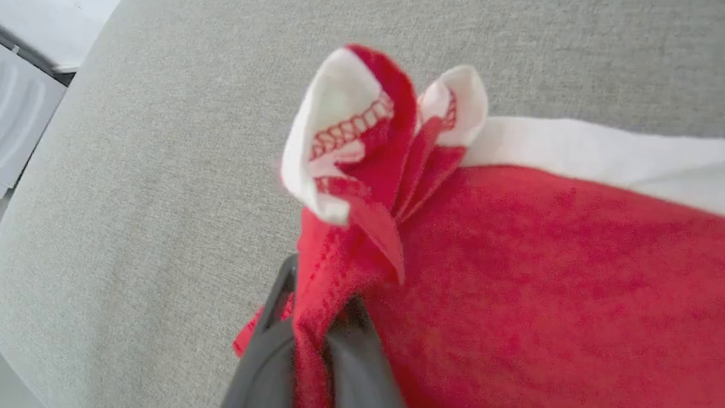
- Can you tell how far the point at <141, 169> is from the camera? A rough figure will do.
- 0.28m.
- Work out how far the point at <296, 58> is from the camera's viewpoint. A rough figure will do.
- 0.25m.
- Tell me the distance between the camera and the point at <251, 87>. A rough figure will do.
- 0.25m.
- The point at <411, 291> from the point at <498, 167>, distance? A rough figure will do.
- 0.06m.
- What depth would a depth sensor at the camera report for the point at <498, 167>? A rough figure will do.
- 0.16m.
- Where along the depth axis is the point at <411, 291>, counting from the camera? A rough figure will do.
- 0.16m.
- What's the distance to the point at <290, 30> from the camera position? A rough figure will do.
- 0.26m.
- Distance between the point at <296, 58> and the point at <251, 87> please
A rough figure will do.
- 0.03m.
